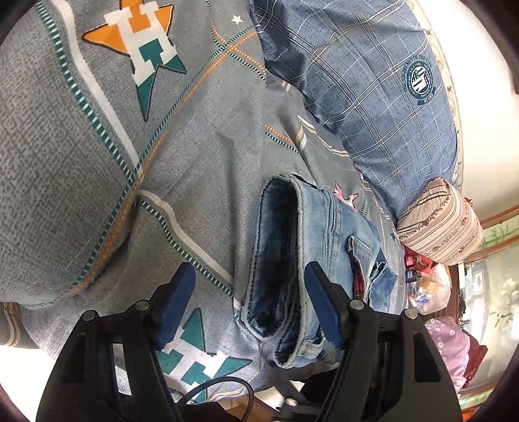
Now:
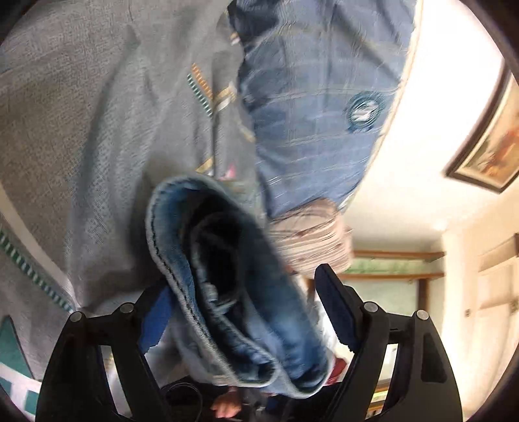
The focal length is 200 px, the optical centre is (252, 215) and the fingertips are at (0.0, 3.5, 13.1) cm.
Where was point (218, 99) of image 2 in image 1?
[298, 139]
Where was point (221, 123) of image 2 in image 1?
[307, 157]
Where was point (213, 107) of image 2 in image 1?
[298, 148]
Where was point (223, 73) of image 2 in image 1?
[293, 117]
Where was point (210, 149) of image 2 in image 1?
[311, 179]
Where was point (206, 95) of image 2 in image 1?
[288, 142]
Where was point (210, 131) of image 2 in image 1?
[305, 165]
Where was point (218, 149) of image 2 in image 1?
[315, 177]
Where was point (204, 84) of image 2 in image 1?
[284, 135]
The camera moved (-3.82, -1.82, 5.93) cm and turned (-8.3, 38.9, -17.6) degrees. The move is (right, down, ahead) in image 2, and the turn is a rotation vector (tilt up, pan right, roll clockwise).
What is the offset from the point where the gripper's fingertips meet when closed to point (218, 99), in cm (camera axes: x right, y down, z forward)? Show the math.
In image 1: (298, 139)
Lens distortion: too large to triangulate
Depth by eye ≈ 18.5 cm
Right of the camera ≈ -3.6 cm
Down from the camera ≈ -12.3 cm
From the fingertips = (right, down, depth) - fingertips = (-3.6, -12.3, 18.5) - (0.0, 3.5, 13.1) = (-3.6, -15.8, 5.4) cm
Between the fingers? no
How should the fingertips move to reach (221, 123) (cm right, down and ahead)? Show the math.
In image 1: (307, 157)
Lens distortion: too large to triangulate
Depth by eye ≈ 19.3 cm
Right of the camera ≈ -3.3 cm
Down from the camera ≈ -9.7 cm
From the fingertips = (right, down, depth) - fingertips = (-3.3, -9.7, 19.3) - (0.0, 3.5, 13.1) = (-3.3, -13.2, 6.2) cm
Between the fingers? no
